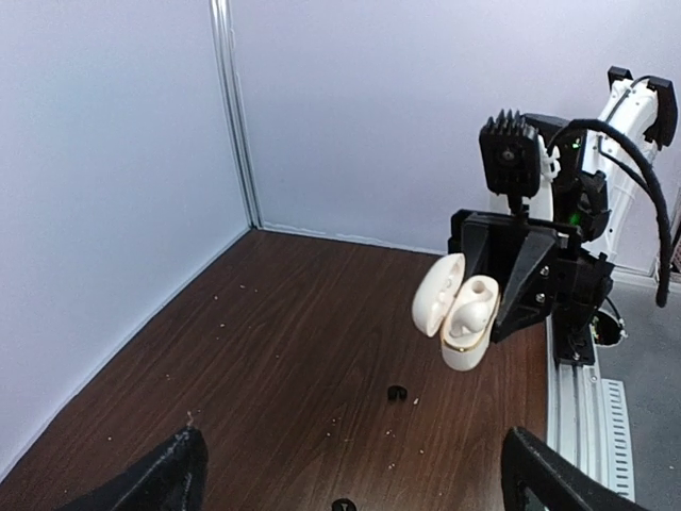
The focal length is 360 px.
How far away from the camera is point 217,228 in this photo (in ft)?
2.730

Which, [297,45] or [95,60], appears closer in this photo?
[95,60]

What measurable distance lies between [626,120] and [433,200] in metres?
0.455

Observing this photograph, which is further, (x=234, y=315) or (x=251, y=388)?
(x=234, y=315)

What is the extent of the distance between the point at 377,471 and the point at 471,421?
0.457 feet

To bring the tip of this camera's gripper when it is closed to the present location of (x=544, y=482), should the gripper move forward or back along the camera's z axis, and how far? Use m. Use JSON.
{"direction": "back", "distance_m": 0.027}

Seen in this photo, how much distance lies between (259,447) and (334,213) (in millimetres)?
582

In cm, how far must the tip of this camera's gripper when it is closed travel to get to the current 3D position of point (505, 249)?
19.1

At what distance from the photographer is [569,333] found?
1.648ft

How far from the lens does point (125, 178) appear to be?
0.562 meters

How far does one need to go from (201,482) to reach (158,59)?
0.750 m

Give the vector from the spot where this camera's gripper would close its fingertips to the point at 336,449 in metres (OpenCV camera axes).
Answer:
(-0.017, 0.173, 0.310)

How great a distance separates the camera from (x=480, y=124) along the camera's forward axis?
619 millimetres

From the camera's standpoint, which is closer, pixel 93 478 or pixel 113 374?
pixel 93 478

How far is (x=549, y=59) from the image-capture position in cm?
49.9

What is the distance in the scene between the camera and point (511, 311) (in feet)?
0.623

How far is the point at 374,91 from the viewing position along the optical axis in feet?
2.181

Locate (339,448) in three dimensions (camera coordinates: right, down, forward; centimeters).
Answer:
(-1.2, 22.5, 40.5)

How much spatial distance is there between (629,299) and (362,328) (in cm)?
53.5

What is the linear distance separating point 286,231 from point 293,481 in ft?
2.051

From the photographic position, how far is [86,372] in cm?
51.0

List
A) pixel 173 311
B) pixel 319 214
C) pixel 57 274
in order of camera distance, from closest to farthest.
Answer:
pixel 57 274, pixel 173 311, pixel 319 214

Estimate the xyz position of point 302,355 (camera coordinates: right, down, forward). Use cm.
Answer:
(-7.2, 13.7, 54.0)

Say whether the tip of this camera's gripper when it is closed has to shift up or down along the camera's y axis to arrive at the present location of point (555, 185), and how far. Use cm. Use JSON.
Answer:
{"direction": "up", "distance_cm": 12.1}

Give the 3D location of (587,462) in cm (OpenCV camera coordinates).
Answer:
(29.7, 24.4, 33.3)

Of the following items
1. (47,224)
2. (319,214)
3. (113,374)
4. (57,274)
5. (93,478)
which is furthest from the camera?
(319,214)

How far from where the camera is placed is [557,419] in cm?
39.6
